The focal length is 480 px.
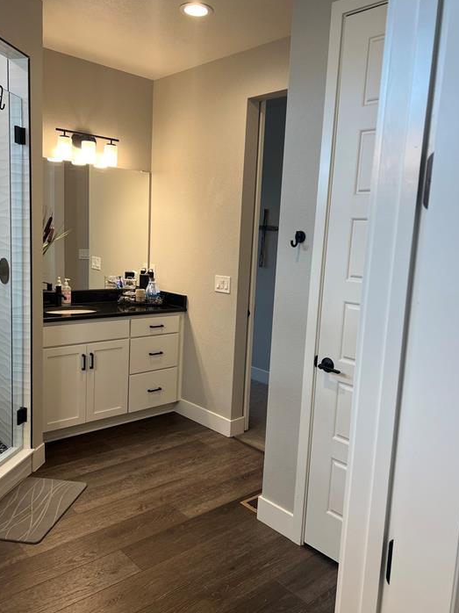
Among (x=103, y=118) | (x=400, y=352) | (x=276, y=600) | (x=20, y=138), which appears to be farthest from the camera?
(x=103, y=118)

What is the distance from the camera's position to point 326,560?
225cm

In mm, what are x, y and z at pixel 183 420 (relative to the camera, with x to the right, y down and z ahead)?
(-370, 921, 3896)

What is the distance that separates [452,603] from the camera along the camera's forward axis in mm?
608

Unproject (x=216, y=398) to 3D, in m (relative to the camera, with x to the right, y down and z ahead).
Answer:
(-0.10, 0.70, 3.69)

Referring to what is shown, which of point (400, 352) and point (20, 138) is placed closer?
point (400, 352)

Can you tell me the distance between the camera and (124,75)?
3845 mm

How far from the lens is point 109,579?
6.71 ft

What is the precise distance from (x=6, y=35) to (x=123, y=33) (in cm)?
92

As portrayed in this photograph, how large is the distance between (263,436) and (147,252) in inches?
72.7

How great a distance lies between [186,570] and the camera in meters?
2.13

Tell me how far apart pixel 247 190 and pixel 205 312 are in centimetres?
98

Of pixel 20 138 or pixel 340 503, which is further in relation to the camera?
pixel 20 138

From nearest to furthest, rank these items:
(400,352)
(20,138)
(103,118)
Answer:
(400,352) → (20,138) → (103,118)

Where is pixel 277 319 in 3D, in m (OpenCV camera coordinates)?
(0.24, 0.06, 2.40)

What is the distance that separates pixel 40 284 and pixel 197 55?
6.44ft

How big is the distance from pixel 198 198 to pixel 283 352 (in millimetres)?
1755

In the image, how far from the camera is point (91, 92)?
370 centimetres

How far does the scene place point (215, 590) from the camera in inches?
79.5

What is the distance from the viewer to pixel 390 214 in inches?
26.3

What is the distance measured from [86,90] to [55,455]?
268 cm

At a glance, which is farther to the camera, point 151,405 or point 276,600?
point 151,405

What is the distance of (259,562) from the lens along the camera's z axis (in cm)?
221
